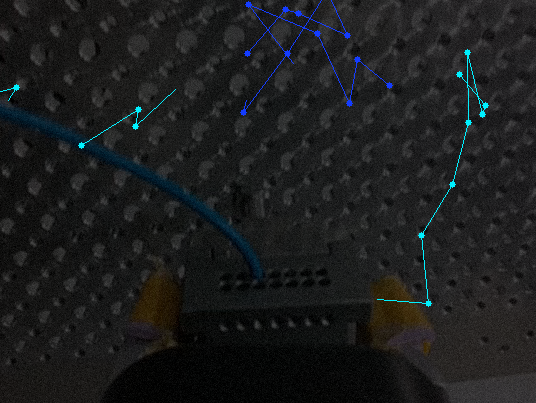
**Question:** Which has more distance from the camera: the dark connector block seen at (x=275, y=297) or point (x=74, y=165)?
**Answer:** Point (x=74, y=165).

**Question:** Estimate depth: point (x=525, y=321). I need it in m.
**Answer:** Around 0.316 metres.

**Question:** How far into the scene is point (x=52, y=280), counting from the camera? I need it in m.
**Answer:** Around 0.269 metres.

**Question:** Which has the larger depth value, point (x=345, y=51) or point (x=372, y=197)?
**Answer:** Point (x=372, y=197).

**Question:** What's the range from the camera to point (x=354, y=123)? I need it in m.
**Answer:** Around 0.240 metres.

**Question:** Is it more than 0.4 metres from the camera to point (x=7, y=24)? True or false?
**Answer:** False.

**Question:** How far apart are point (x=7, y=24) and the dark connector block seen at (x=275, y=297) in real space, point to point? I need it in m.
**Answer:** Around 0.170 metres.

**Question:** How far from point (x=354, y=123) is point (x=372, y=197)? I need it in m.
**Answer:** Around 0.043 metres.

